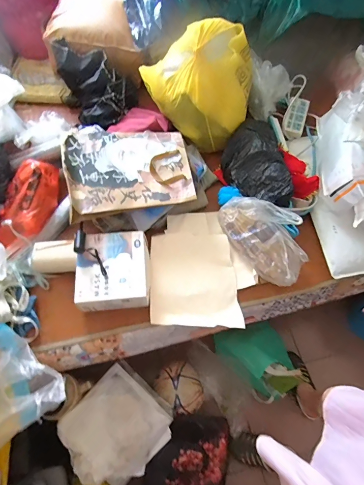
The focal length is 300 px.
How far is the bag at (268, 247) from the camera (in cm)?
94.8
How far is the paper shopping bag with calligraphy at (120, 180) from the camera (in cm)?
97.7
